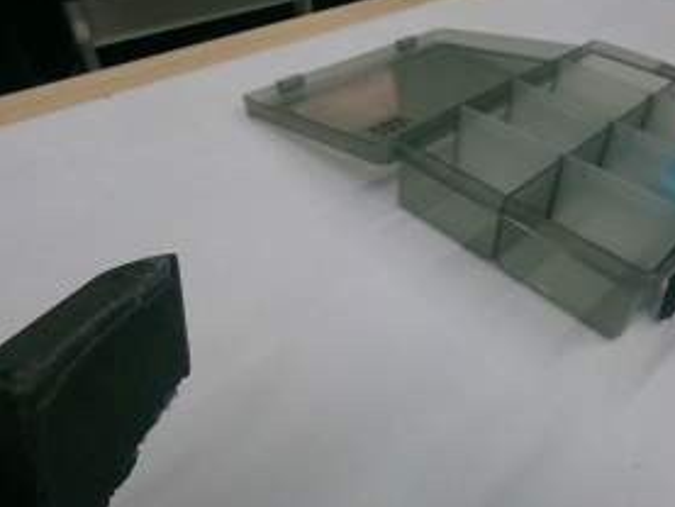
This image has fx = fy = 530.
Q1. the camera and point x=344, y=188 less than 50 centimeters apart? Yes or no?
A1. yes

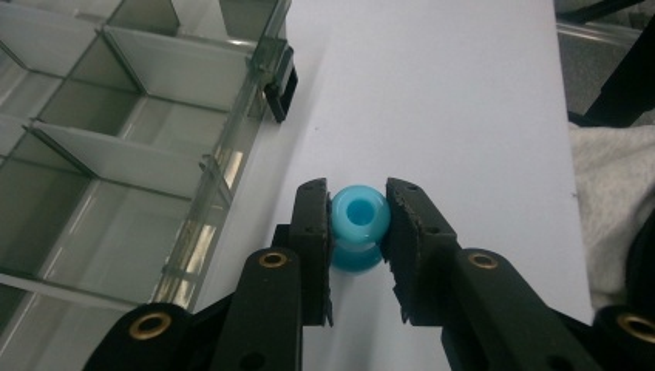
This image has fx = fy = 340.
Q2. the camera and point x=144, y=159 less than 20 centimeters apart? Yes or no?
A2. yes

